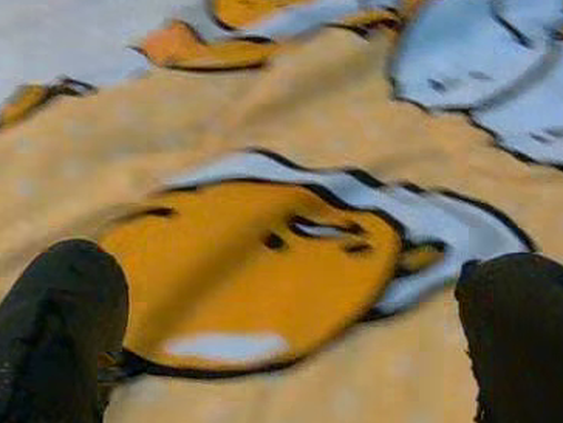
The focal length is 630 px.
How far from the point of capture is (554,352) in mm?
78

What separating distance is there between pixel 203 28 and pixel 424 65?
0.19 meters

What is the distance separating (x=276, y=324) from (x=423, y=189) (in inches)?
4.47

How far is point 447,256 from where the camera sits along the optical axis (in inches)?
11.49

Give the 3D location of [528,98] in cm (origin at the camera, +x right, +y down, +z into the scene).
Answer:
(15.1, -6.9, 39.7)

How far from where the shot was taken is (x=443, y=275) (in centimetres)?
28.4

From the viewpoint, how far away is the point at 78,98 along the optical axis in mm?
368

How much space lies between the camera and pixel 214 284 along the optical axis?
0.930 ft

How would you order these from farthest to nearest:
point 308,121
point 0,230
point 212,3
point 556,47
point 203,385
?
point 212,3 > point 556,47 > point 308,121 > point 0,230 > point 203,385

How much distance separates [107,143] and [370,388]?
197 mm

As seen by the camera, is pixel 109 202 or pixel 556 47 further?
pixel 556 47

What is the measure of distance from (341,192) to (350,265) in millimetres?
50

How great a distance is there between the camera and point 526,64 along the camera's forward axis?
427mm

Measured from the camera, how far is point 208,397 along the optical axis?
0.825 ft

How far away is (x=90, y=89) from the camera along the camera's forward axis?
385mm

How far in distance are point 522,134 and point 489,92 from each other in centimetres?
4.7

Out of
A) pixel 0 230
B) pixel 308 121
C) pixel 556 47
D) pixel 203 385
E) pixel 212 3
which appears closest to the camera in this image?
pixel 203 385

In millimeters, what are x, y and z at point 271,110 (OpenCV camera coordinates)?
(-7, -60, 377)

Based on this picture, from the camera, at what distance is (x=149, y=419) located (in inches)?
9.86

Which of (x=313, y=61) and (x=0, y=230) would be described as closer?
(x=0, y=230)

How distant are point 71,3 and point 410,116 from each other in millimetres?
411

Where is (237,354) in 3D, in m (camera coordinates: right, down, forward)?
(-0.019, 0.060, 0.261)

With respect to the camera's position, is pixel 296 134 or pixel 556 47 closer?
pixel 296 134
